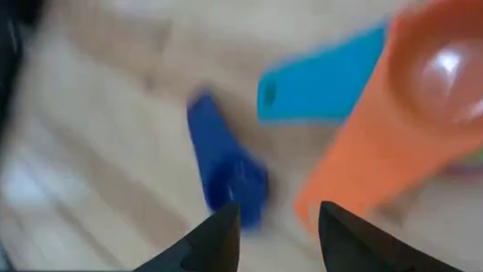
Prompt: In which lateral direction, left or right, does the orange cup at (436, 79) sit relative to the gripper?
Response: right

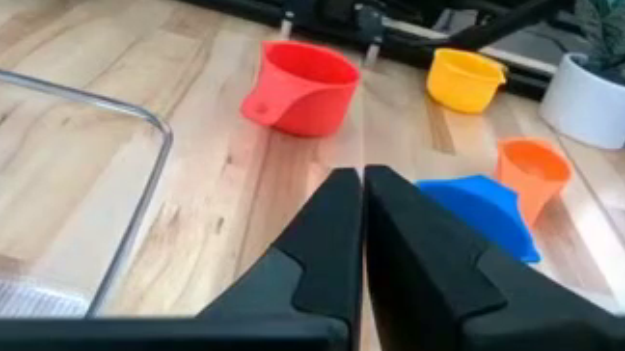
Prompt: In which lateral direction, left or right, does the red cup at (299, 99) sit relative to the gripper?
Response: left

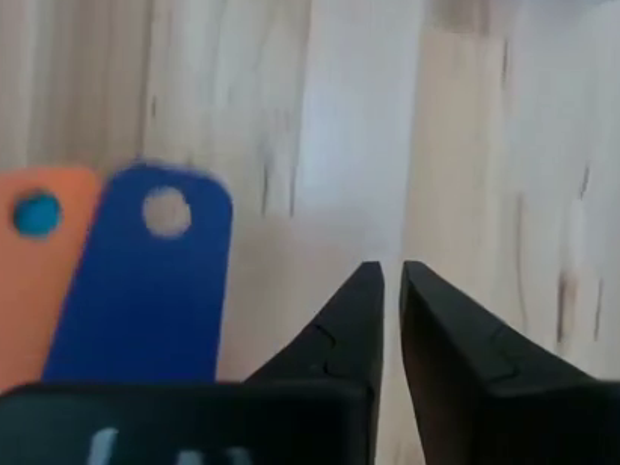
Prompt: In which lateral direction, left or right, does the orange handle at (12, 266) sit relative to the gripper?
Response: left

